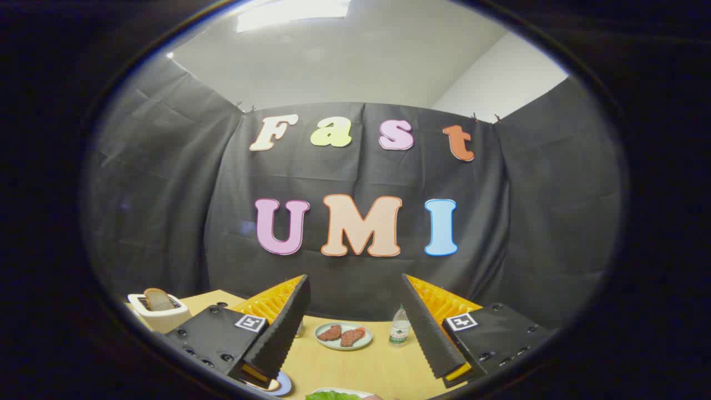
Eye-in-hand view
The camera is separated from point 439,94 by 65.5 in.
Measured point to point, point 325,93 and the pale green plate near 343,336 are 97.7 in apart.
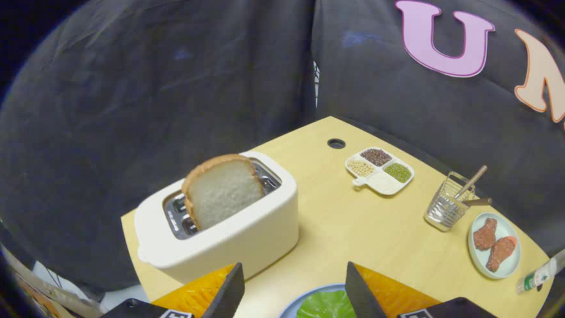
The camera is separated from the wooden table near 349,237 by 14.3 in.
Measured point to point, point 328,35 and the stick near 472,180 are 27.8 in apart.
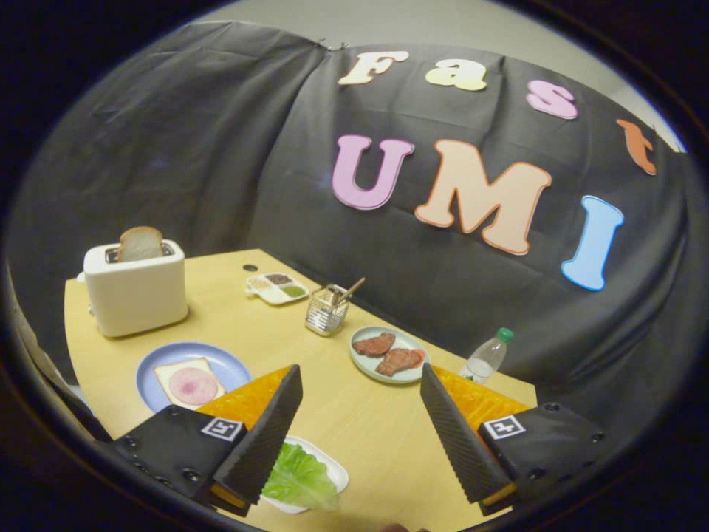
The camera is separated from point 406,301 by 29.5 in.
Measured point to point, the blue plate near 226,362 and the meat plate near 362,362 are 11.4 in apart.
